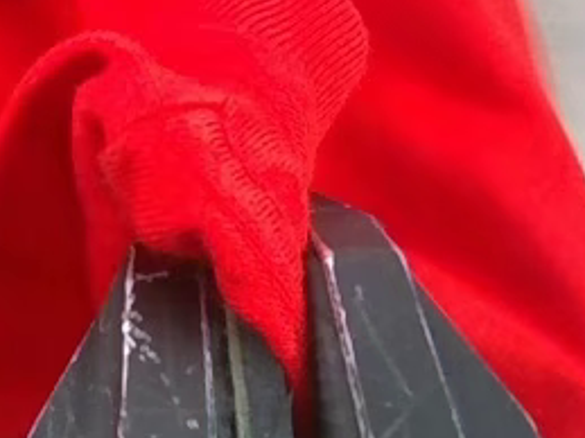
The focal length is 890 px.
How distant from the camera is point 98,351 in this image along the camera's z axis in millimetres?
64

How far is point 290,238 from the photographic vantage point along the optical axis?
71 millimetres

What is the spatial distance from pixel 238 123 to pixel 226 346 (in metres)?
0.018

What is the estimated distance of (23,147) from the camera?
0.300 feet

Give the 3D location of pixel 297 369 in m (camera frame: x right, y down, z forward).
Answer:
(0.000, 0.011, 0.067)

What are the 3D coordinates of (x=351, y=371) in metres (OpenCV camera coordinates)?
(0.004, 0.011, 0.065)

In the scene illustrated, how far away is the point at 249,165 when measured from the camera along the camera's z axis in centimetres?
7.1

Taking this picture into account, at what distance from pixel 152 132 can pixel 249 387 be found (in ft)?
0.070

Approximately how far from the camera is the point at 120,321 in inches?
2.57

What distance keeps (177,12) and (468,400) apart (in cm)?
5.5

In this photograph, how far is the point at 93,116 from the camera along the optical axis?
77 millimetres

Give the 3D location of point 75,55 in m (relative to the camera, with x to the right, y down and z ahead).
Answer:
(-0.022, -0.016, 0.087)

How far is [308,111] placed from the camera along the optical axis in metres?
0.088

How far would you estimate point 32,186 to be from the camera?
0.304 feet

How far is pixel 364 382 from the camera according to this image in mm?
64
